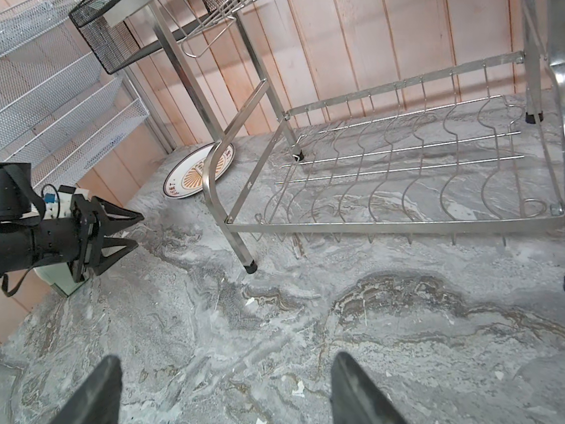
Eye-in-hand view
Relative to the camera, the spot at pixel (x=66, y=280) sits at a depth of fifty-seven centimetres.
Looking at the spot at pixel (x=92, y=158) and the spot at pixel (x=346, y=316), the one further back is the spot at pixel (x=92, y=158).
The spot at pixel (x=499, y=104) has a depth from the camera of fifty centimetres.
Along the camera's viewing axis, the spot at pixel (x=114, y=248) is forty-eight centimetres out.
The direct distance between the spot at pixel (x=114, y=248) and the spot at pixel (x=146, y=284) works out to eight centimetres.
